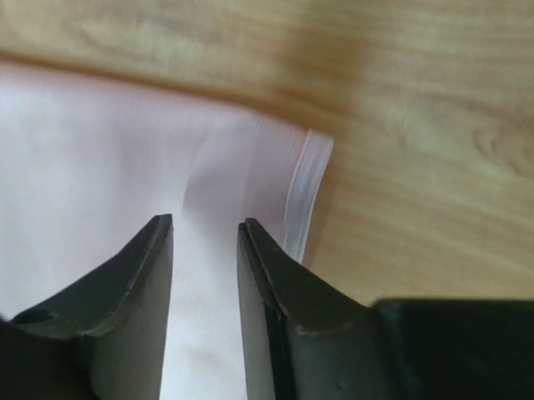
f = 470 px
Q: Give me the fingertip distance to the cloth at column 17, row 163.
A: 7.7 centimetres
